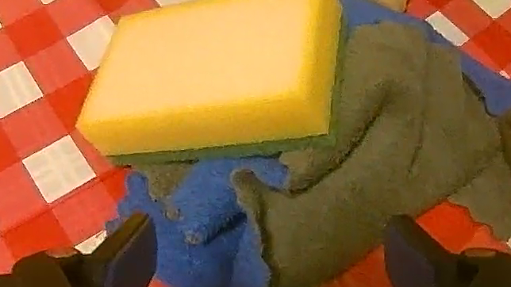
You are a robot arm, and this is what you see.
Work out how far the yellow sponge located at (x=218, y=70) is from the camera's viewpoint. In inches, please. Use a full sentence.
Seen from the camera, the yellow sponge located at (x=218, y=70) lies at a depth of 9.1 inches.
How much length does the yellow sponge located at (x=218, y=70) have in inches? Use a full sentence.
End to end, the yellow sponge located at (x=218, y=70) spans about 4.5 inches.
